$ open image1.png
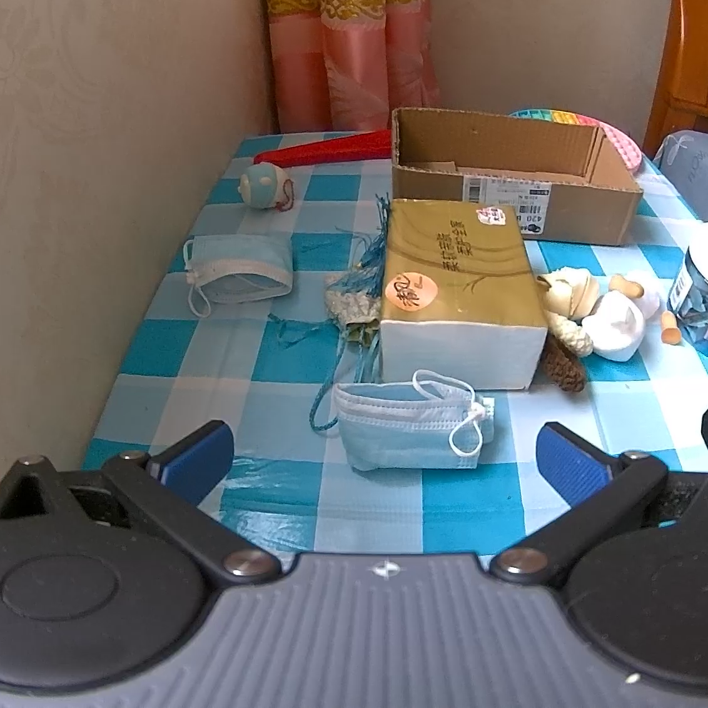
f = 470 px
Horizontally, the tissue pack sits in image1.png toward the right.
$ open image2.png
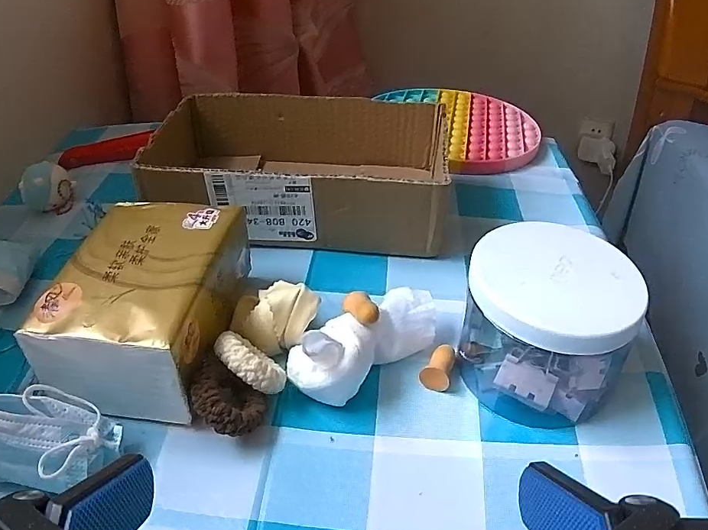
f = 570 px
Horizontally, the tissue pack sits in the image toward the left.
